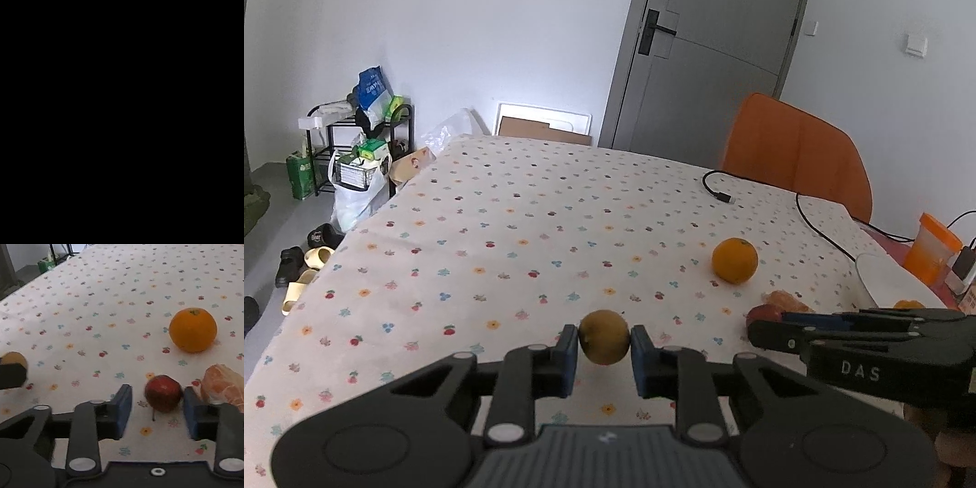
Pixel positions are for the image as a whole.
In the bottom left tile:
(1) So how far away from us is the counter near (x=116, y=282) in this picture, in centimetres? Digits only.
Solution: 35
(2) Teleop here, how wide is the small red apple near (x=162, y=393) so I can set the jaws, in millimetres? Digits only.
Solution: 24
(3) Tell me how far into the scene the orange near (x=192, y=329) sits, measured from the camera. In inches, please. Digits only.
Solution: 8
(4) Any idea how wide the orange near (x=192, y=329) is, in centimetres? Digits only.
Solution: 4
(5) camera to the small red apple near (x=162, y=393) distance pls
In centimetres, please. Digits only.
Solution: 16
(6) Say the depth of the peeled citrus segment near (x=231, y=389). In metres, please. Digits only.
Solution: 0.16
